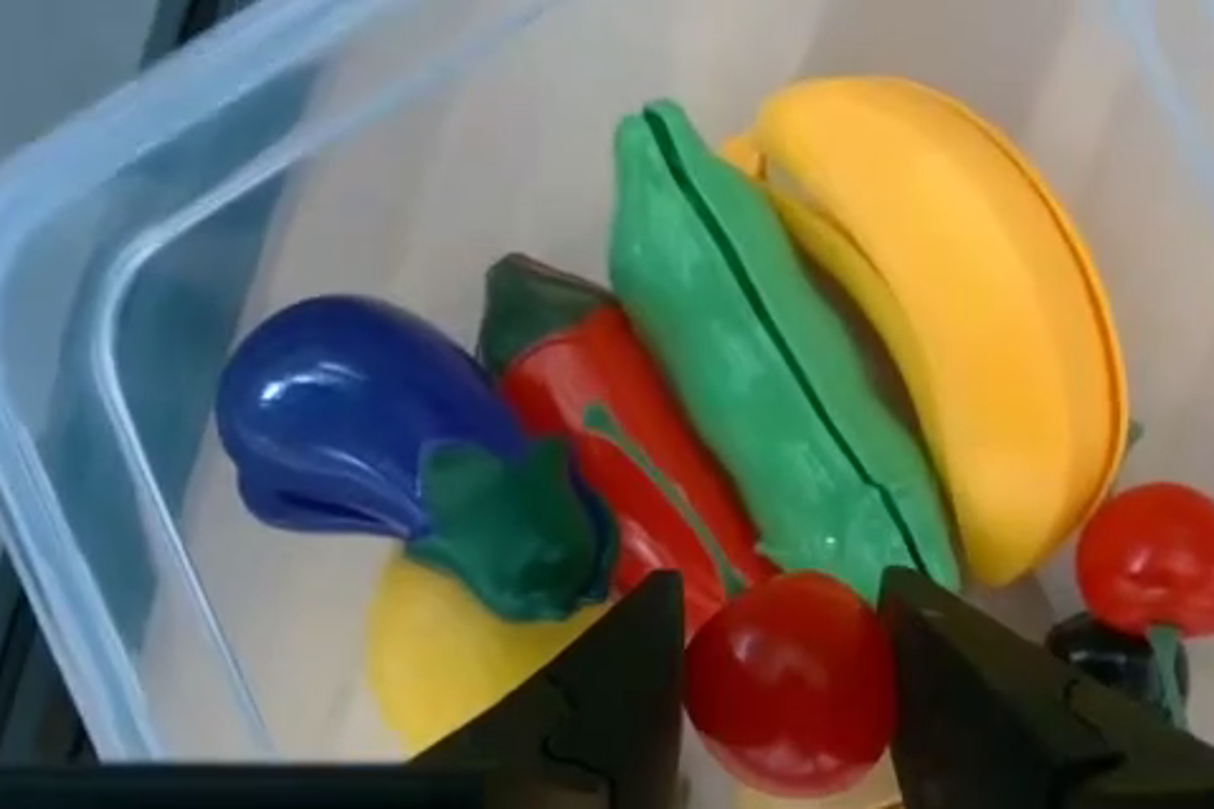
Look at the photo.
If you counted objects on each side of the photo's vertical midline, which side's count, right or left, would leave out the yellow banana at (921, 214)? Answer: Left.
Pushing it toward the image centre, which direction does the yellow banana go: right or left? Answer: Left.
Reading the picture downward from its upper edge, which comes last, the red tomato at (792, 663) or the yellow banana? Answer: The red tomato.
